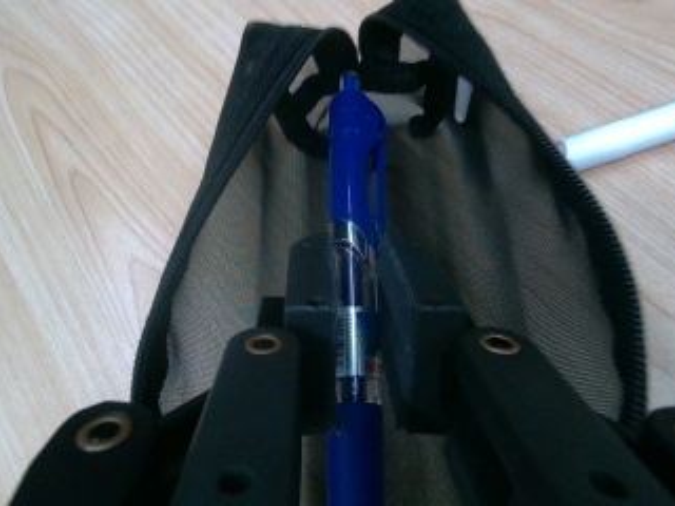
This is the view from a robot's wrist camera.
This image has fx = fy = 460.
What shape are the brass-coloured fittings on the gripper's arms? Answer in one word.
Round
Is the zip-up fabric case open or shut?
The case is open.
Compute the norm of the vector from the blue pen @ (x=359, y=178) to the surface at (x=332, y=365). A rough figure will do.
About 2 in
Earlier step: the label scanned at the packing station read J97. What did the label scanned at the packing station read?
The label read J97.
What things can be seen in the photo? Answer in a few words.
Blue pen, zippered pouch, white stick-like object, gripper, wood-grain surface
